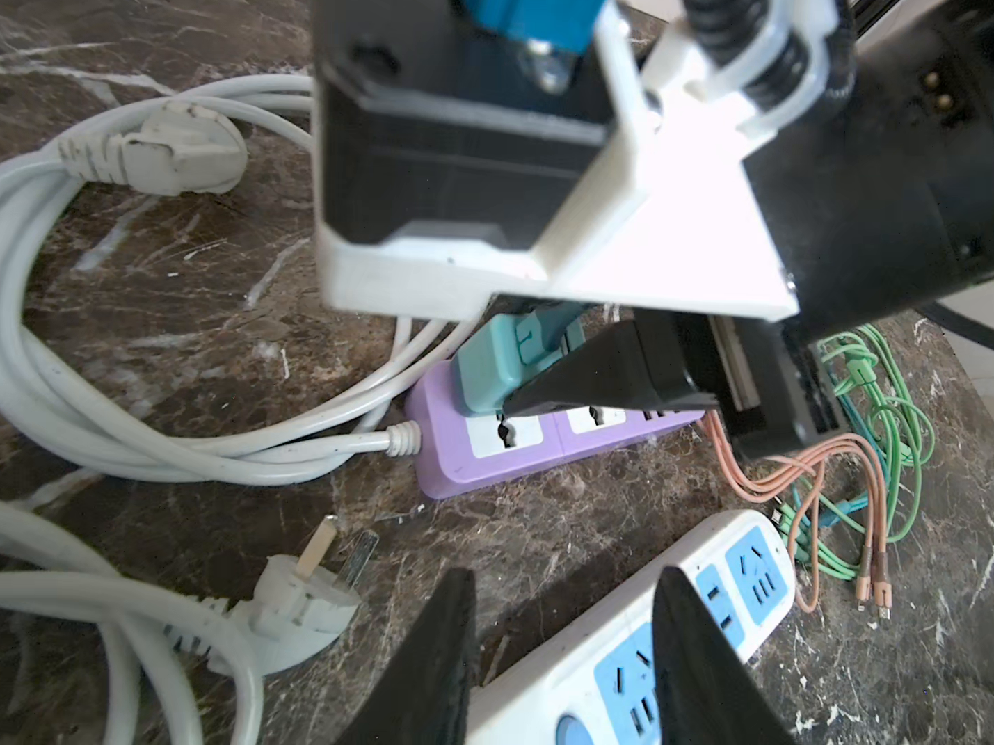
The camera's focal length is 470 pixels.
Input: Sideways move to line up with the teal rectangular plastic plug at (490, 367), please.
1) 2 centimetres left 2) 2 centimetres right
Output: 1
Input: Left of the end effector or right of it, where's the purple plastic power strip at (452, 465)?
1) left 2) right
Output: 1
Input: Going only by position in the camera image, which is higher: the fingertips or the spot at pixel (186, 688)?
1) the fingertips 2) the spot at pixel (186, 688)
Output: 1
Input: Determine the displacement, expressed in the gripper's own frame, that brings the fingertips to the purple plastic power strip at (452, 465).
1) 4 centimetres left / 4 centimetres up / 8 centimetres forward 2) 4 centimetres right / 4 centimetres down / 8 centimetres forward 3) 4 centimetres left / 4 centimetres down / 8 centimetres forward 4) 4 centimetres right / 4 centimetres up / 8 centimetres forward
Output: 3
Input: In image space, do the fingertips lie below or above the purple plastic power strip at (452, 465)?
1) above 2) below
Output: 2
